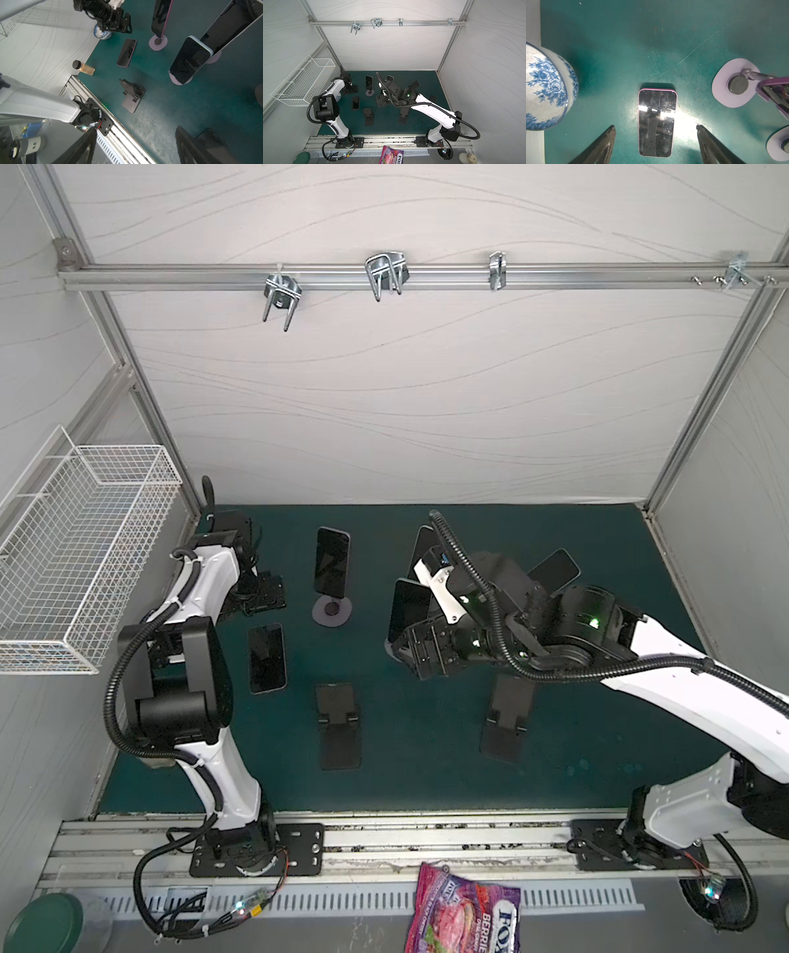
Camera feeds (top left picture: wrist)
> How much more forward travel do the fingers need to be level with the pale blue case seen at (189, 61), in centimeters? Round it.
19 cm from the fingertips.
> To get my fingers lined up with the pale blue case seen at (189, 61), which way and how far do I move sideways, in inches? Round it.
From here, 6 in right.
